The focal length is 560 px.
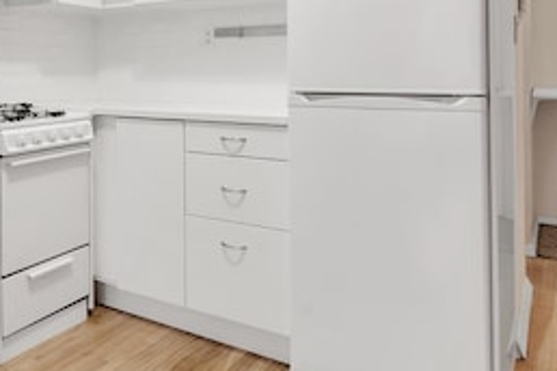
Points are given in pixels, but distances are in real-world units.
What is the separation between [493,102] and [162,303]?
1.58m

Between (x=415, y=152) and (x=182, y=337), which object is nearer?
(x=415, y=152)

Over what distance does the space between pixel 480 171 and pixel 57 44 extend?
2232 millimetres

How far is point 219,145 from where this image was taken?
7.51ft

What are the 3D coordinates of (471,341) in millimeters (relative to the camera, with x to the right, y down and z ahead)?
(533, 427, 1886)

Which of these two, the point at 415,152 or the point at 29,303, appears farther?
the point at 29,303

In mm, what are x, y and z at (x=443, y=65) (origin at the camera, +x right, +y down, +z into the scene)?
(476, -370, 1743)

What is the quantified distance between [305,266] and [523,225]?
1739 millimetres

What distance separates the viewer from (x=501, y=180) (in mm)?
1957

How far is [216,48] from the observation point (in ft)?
9.29

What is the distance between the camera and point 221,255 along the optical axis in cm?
237

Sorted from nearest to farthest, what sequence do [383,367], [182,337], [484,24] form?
[484,24] → [383,367] → [182,337]

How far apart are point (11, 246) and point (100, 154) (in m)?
0.61

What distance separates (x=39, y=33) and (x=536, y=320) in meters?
2.80

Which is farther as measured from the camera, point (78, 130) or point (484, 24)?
point (78, 130)

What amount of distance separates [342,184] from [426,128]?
0.33 m

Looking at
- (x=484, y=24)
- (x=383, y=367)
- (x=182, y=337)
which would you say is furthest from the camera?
(x=182, y=337)

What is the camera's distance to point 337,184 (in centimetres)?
196

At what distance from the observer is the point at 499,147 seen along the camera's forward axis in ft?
6.27

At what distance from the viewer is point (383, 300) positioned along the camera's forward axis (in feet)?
6.48

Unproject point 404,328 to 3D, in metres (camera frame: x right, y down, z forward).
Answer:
(0.37, 0.42, 1.97)

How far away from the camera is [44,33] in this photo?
2786 mm

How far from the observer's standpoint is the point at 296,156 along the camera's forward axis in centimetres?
201
